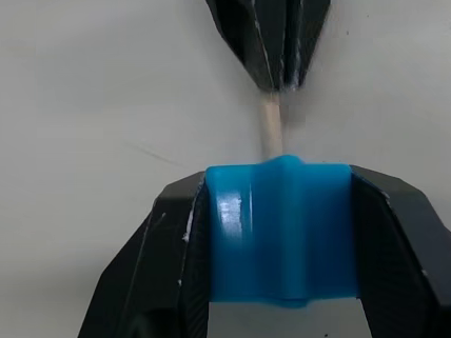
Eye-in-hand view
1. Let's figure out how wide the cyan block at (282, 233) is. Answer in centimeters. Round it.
3
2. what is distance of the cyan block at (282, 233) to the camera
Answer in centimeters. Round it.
8
